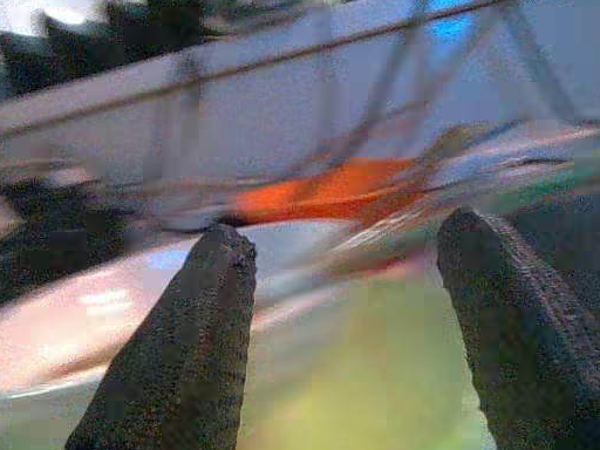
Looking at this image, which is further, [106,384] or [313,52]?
[313,52]

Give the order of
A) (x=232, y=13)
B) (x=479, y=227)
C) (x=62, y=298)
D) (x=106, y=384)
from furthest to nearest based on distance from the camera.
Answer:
(x=232, y=13), (x=62, y=298), (x=479, y=227), (x=106, y=384)

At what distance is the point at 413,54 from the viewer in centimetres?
51.6

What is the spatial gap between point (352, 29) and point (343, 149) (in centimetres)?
13.4

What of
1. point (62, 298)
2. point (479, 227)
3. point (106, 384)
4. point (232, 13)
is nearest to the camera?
point (106, 384)

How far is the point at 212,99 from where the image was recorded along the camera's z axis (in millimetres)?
579

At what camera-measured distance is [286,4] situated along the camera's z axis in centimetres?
50.0

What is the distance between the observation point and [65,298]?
244 mm

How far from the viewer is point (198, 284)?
8.0 cm

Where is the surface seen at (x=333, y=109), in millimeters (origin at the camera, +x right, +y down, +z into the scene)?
(38, -133, 546)

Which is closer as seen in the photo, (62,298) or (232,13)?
(62,298)

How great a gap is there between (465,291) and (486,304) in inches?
0.44

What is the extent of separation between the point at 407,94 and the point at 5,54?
0.575 meters

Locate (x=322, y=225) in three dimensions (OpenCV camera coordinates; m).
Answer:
(0.011, 0.001, 0.232)

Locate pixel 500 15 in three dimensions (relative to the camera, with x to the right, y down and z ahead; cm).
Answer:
(21.4, -22.3, 49.2)

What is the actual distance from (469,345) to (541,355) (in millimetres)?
27

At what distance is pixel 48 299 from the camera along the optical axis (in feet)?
0.784

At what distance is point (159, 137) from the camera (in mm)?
613

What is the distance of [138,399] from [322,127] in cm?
51.2

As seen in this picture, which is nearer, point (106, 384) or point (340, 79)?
point (106, 384)

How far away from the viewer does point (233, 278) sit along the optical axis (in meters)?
0.089

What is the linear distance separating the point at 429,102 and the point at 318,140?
0.135 metres

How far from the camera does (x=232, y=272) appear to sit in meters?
0.089
